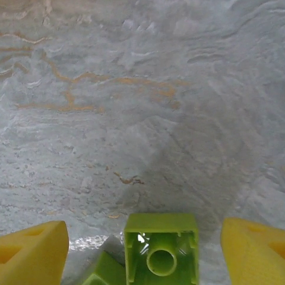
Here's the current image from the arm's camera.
Prompt: Where along the depth axis is pixel (195, 204), counting from the camera? (Unit: millimetres)
Response: 119 mm.

Prompt: How far apart, point to point, are the green brick at (161, 249) and pixel (195, 204)? (Unit: millimetres)
Response: 31 mm.

Prompt: So is the green brick at (161, 249) further from the camera than 50 mm, would you say? Write 1 for yes and 0 for no.
Response: 1

Prompt: What's the depth to pixel (53, 67)? (Unit: millimetres)
Response: 120 mm.

